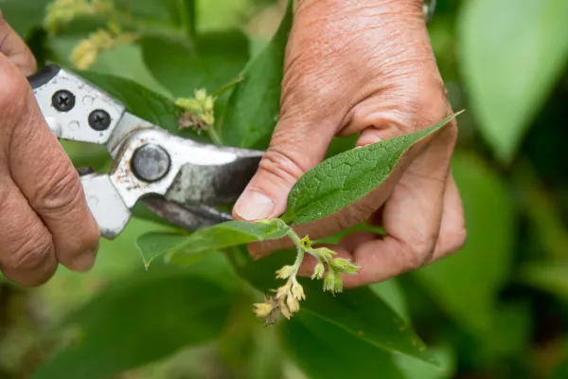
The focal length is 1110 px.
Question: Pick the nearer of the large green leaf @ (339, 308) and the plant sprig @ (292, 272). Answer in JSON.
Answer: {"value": "plant sprig"}

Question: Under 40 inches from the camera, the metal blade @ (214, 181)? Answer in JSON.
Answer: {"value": true}

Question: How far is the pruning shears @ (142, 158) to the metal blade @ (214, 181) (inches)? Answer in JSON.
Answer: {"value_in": 1.4}

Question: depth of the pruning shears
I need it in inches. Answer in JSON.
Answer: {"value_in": 21.2}

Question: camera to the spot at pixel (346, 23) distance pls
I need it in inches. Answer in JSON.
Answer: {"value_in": 20.7}

